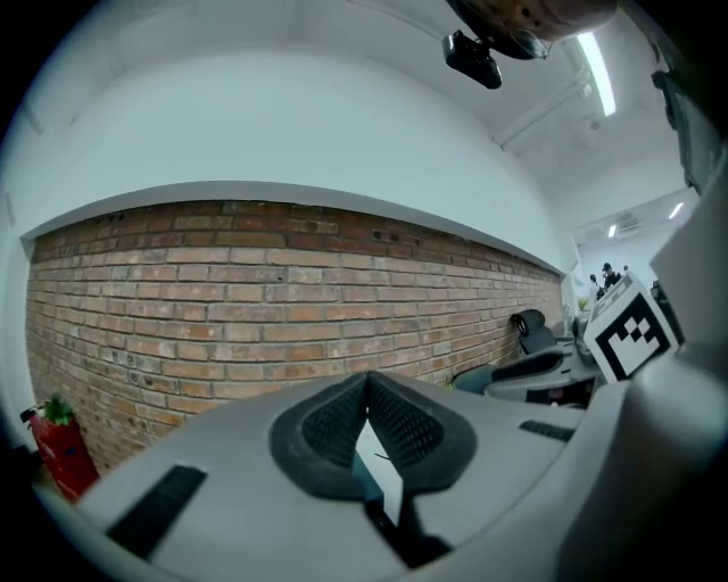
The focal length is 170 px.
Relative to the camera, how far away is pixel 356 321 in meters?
0.56

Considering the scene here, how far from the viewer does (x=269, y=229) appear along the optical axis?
19.41 inches

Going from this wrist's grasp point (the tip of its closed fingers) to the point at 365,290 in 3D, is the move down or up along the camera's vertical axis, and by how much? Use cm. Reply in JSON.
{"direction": "up", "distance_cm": 5.3}

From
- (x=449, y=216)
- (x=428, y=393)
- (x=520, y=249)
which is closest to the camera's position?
(x=428, y=393)

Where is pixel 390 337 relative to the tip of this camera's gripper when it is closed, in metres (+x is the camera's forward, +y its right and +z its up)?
(0.481, 0.081, -0.113)

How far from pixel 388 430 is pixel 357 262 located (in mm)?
539

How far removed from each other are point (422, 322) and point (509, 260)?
95.8 centimetres

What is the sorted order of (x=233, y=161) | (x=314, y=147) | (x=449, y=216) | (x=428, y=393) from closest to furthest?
(x=428, y=393)
(x=233, y=161)
(x=314, y=147)
(x=449, y=216)

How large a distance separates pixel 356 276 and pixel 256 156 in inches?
19.21

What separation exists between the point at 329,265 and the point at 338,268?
32mm

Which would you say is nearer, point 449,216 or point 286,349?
point 286,349

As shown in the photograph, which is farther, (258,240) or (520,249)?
(520,249)

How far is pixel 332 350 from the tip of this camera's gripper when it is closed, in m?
0.44

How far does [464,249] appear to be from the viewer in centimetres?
82.2

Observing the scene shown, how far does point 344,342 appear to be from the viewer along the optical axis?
1.734 feet

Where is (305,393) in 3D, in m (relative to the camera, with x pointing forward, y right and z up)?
(0.078, -0.031, -0.053)

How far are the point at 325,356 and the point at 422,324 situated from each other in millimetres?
382

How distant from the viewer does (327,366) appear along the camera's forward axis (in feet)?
1.63

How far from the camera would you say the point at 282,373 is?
17.60 inches

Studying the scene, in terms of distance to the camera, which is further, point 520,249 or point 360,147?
point 520,249

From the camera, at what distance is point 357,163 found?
0.49 m

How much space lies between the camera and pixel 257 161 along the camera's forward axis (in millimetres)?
368

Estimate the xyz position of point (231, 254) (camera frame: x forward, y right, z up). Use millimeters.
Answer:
(441, -409, 111)

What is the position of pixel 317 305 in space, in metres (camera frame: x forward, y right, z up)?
(0.518, -0.147, -0.046)

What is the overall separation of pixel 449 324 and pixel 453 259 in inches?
12.28

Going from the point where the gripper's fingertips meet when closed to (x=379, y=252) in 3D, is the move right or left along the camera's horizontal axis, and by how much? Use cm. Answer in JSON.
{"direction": "right", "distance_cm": 4.3}

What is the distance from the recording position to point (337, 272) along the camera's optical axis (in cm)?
55.6
